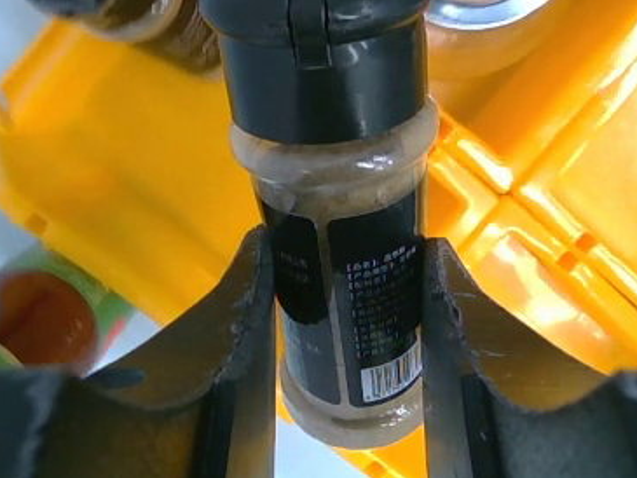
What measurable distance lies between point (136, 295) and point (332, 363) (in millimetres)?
135

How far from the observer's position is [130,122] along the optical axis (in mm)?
315

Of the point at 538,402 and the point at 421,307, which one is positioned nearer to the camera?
the point at 538,402

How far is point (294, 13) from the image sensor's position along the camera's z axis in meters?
0.102

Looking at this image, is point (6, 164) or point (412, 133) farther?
point (6, 164)

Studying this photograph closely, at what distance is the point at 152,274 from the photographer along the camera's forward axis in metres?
0.268

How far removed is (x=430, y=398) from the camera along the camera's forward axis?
0.117 m

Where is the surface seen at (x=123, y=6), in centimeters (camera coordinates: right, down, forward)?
(-6.0, -7.2, 20.7)

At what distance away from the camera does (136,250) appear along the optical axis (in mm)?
273

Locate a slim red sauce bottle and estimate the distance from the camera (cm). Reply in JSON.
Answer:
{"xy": [11, 316], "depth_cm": 22.8}

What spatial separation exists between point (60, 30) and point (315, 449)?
0.235 m

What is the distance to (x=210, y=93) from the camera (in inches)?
12.26

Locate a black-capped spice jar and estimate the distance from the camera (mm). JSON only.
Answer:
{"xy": [325, 185], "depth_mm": 119}

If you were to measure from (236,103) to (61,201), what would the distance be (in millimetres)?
169

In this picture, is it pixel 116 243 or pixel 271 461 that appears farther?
pixel 116 243

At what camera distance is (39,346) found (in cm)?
22.4

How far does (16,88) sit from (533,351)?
0.260 meters

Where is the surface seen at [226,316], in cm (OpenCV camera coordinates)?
(-1.3, 1.1, 10.0)

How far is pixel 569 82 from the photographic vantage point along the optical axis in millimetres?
241
